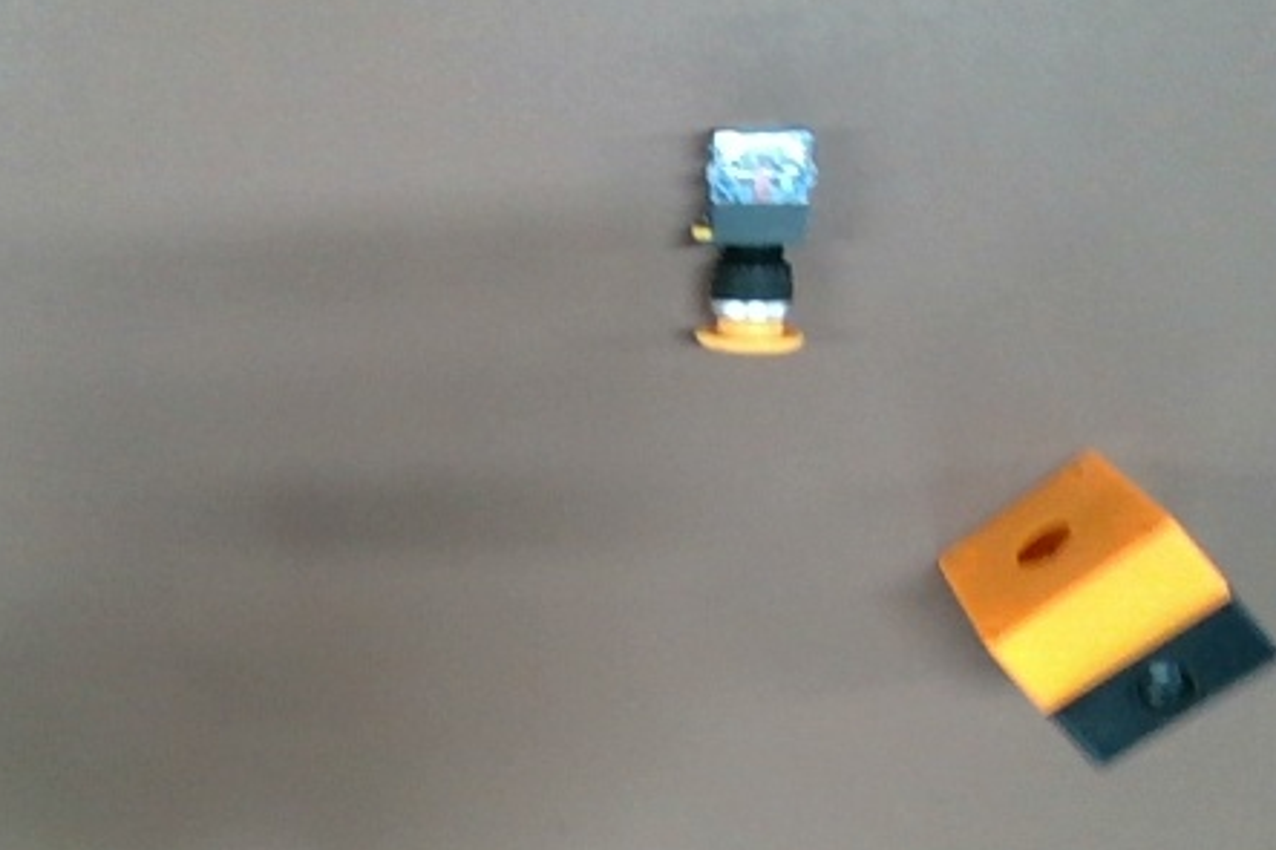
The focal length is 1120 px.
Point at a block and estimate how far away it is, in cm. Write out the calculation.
Pixel: (1081, 577)
Edges: (987, 647), (1171, 518)
Size in pixels = √((1171 − 987)² + (647 − 518)²) = 225 px
Physical size ≈ 7.1 cm
Distance = focal length × physical size / size in pixels = 1120 × 7.1 / 225 = 35.3 cm
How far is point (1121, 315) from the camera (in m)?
0.403
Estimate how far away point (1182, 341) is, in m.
0.404
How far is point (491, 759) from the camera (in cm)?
50.8
